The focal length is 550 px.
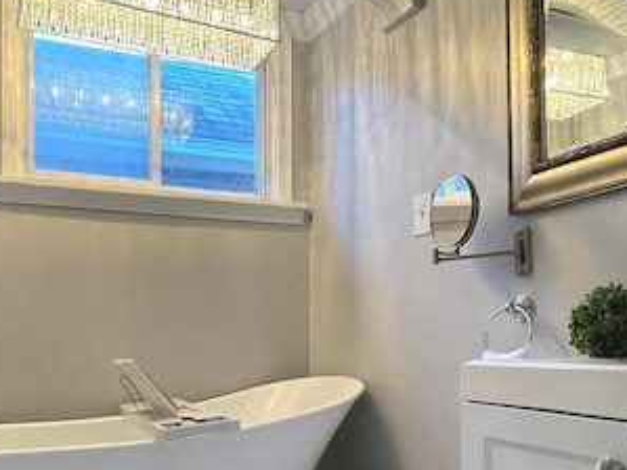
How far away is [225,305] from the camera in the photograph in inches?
90.7

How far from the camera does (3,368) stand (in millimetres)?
1832

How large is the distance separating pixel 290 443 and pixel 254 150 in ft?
4.81

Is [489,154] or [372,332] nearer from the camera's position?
[489,154]

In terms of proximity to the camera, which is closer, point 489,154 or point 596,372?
point 596,372

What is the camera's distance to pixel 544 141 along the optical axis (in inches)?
60.1

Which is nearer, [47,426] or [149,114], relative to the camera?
[47,426]

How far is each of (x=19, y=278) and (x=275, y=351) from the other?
1.09 meters

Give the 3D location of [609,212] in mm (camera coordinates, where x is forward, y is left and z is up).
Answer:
(1374, -647, 29)

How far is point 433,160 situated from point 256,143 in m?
0.99

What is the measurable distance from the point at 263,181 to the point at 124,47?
34.5 inches

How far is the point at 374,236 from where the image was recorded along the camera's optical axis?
215cm

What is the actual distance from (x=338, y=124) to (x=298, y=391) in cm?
112

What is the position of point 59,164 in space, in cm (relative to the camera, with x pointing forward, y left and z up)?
(217, 102, 27)

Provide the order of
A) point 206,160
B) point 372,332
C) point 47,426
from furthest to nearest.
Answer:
point 206,160, point 372,332, point 47,426

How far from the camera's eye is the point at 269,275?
2.43m

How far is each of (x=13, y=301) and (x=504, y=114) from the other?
172 cm

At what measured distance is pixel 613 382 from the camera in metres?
0.86

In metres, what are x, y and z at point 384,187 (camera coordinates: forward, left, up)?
(2.12, -0.24, 0.15)

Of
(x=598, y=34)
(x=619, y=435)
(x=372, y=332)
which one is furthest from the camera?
(x=372, y=332)

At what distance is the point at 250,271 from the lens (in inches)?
93.9

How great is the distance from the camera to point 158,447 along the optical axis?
4.43ft

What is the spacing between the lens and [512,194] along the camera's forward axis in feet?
5.19
